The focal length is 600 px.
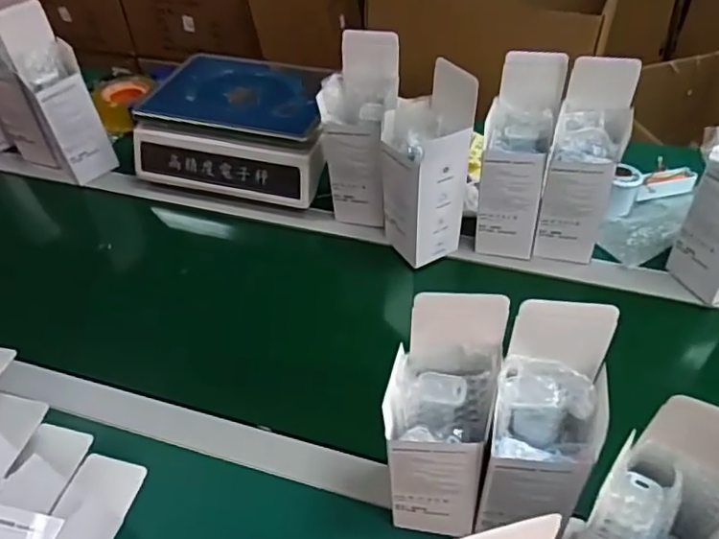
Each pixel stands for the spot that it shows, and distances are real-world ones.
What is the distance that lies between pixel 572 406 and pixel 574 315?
0.07m

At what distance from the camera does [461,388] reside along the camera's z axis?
472 mm

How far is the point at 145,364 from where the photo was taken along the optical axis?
3.749 feet

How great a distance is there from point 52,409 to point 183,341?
600 mm

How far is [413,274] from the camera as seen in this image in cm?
81.0

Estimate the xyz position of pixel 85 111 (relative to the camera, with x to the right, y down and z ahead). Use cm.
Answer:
(-40.4, -23.3, 88.4)

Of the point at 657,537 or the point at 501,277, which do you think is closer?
the point at 657,537

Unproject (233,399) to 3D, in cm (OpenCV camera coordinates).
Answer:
(-25.9, 26.7, 123.1)

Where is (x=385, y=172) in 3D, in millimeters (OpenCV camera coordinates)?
(32, -119, 733)

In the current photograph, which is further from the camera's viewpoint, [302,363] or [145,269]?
[302,363]

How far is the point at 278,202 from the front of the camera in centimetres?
85.1

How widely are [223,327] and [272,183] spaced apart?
1.575ft

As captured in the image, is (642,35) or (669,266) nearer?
(669,266)

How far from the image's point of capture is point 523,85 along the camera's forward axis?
0.67 metres

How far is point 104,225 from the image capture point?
1.02m

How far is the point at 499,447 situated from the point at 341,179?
0.45 m

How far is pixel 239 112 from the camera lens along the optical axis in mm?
873

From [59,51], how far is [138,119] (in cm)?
13.7

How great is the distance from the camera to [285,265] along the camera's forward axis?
4.078 feet

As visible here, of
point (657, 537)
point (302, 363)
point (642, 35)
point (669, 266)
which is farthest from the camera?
point (642, 35)

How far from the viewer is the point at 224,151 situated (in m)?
0.85

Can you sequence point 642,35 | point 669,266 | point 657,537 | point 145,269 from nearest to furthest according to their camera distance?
1. point 657,537
2. point 669,266
3. point 145,269
4. point 642,35

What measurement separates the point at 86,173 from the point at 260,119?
0.952 ft
